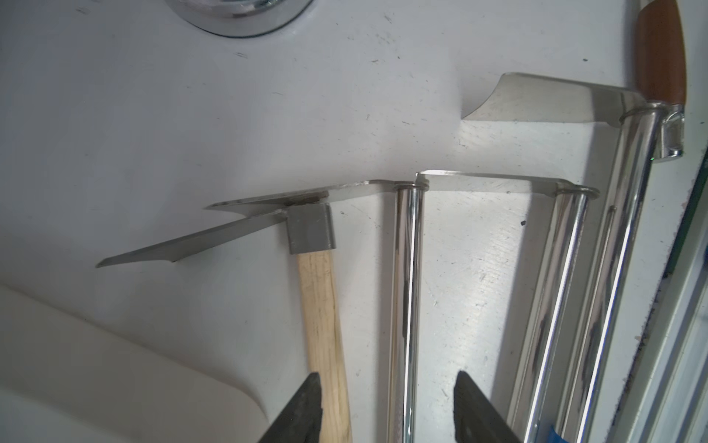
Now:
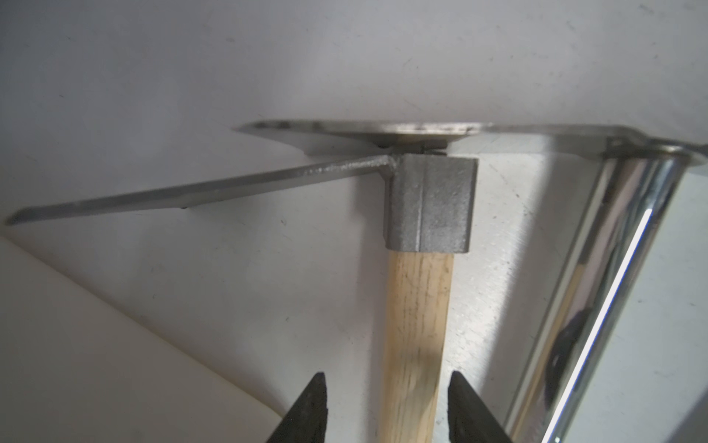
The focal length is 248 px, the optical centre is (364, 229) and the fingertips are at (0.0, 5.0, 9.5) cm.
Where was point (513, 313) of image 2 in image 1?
[384, 286]
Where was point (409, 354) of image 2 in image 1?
[314, 314]
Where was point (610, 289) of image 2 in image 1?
[410, 264]
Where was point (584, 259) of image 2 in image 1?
[397, 247]
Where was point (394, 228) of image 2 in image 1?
[291, 242]
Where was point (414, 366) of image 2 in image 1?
[318, 320]
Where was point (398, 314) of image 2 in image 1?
[304, 291]
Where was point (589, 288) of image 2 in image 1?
[403, 264]
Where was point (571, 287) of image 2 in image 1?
[396, 265]
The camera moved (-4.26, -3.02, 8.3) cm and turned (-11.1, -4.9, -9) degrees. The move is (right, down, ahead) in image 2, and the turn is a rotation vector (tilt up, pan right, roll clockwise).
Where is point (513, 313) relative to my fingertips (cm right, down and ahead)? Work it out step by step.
Same point in image 1: (384, 286)
Lens distortion: small
Corrected for the turn = (384, 286) rotated by (11.1, 4.9, 9) degrees = (399, 241)
Disparity in x = 399 − 513 = -114 px
Pixels from centre = 399 − 364 = 35 px
Depth = (focal length × move right − pixels from centre × move ahead) / disparity = (248 × (-4.26) − 35 × 8.3) / (-114) = (-1056.48 − 290.5) / (-114) = -1346.98 / (-114) = 11.8 cm
Right of the camera ≈ 7.0 cm
Down from the camera ≈ 3.8 cm
From the fingertips = (right, down, depth) − fingertips = (7.0, 3.8, 11.8) − (0.0, 5.0, 9.5) = (7.0, -1.2, 2.3) cm
If I closed now, would that point be between the fingertips? no
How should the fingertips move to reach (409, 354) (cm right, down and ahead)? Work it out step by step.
Same point in image 1: (314, 314)
Lens distortion: small
Corrected for the turn = (314, 314) rotated by (11.1, 4.9, 9) degrees = (329, 256)
Disparity in y = 256 − 354 = -98 px
Pixels from centre = 256 − 229 = 27 px
Depth = (focal length × move down − pixels from centre × move ahead) / disparity = (248 × (-3.02) − 27 × 8.3) / (-98) = (-748.96 − 224.1) / (-98) = -973.06 / (-98) = 9.9 cm
Right of the camera ≈ 1.8 cm
Down from the camera ≈ 4.7 cm
From the fingertips = (right, down, depth) − fingertips = (1.8, 4.7, 9.9) − (0.0, 5.0, 9.5) = (1.8, -0.3, 0.4) cm
If I closed now, would that point be between the fingertips? maybe
